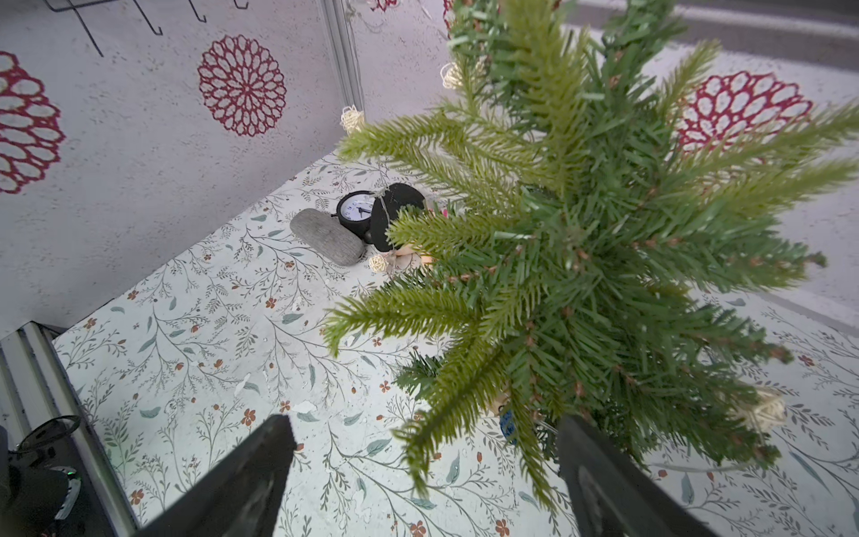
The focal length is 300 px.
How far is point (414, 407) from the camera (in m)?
0.390
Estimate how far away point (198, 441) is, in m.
0.380
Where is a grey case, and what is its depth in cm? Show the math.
Pixel: (314, 226)
Edges: (317, 251), (338, 222)
Apparent span = sqrt((338 - 317)**2 + (251 - 222)**2) = 36 px
Actual span ~ 6.3 cm
Distance from the camera = focal length * actual span / apparent span = 300 * 6.3 / 36 = 52.5 cm
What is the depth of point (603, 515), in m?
0.078
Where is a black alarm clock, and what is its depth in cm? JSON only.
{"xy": [356, 206], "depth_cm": 57.5}
